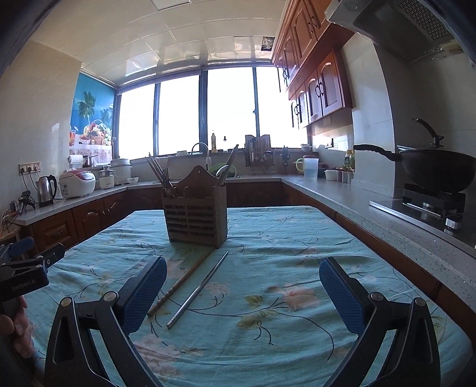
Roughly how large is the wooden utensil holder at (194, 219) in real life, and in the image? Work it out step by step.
Actual size ≈ 18.4 cm
Edges: (193, 169), (196, 243)
Size in pixels = √((196 - 193)² + (243 - 169)²) = 74 px
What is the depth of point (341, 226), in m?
0.483
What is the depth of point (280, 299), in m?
0.228
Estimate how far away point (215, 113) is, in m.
2.029
